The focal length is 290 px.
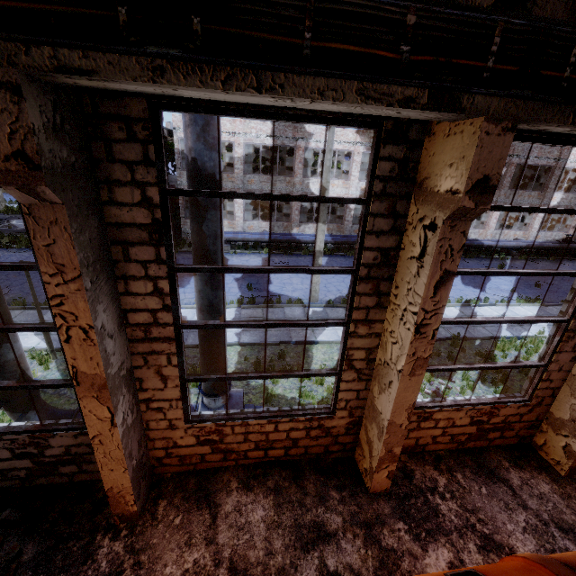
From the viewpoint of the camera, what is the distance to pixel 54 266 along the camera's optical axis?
10.3 ft

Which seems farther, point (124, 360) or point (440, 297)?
point (124, 360)

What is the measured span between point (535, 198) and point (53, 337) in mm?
35529

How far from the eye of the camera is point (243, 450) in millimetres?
5809

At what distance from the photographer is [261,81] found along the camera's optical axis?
2568mm

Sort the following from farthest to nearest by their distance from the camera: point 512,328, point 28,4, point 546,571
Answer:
1. point 512,328
2. point 546,571
3. point 28,4

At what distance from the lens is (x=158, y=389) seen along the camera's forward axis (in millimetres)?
4941

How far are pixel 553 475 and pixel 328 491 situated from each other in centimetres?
509

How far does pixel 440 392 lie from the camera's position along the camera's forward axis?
9.11 m

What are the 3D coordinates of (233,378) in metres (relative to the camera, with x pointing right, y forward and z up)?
(-0.96, 5.09, -1.60)

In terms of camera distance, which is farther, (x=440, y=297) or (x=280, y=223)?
(x=280, y=223)

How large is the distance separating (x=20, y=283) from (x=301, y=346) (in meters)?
14.7

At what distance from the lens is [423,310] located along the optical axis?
4.04m

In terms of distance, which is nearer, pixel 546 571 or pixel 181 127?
pixel 546 571

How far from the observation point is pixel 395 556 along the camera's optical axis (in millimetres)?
4750

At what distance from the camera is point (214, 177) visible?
15.4ft

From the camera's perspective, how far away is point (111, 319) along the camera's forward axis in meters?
3.93

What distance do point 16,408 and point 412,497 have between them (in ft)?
26.7

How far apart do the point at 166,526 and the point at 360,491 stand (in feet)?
11.6

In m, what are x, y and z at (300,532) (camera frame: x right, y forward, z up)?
(0.21, 4.91, -4.17)

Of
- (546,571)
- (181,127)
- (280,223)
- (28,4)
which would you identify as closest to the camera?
(28,4)

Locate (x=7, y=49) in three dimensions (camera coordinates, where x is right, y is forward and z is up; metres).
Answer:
(-2.21, 2.27, 1.88)

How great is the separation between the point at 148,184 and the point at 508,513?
8.46m
